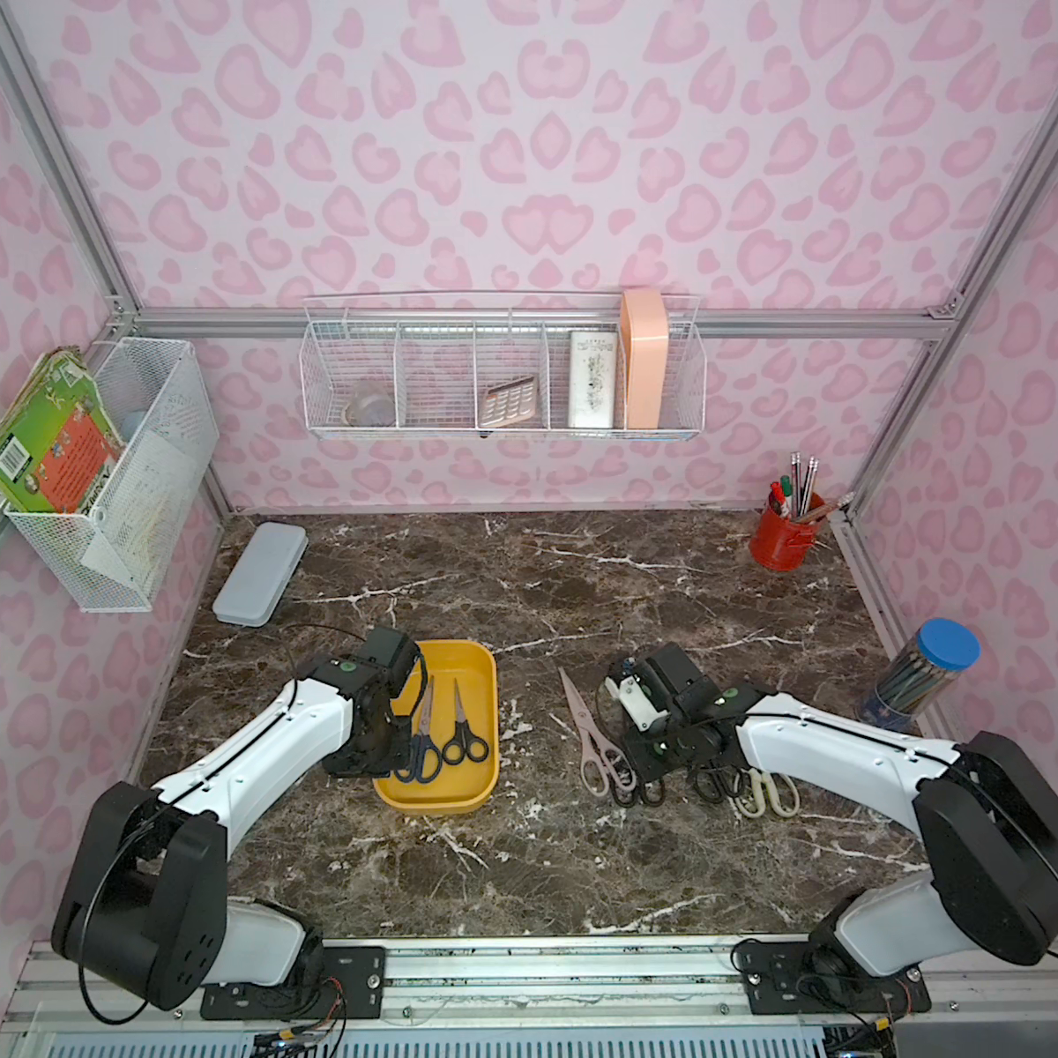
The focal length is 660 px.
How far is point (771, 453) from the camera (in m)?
1.192
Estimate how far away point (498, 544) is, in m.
1.182
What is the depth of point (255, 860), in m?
0.842
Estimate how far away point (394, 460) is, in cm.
119.4
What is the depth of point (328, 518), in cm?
123.3
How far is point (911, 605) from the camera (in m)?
1.122
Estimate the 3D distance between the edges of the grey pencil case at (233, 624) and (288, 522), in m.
0.212
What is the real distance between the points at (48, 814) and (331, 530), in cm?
59.6
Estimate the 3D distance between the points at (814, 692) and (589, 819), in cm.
39.8
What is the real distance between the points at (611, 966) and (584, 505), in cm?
75.9
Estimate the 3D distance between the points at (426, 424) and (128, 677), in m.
0.609
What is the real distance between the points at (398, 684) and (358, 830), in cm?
26.6
